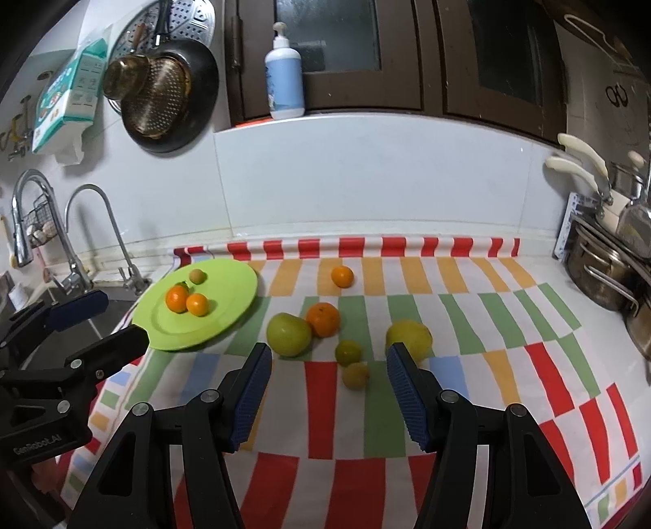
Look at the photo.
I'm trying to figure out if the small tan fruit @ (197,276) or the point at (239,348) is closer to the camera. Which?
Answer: Looks like the point at (239,348).
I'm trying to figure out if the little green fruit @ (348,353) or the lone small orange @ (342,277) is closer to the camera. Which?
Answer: Looks like the little green fruit.
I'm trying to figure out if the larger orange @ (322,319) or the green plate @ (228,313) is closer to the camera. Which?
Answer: Looks like the larger orange.
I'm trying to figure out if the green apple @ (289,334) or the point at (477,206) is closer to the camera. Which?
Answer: Looks like the green apple @ (289,334).
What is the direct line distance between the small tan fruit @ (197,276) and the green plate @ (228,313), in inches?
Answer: Estimated: 4.7 in.
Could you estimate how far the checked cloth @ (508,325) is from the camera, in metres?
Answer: 0.279 m or so.
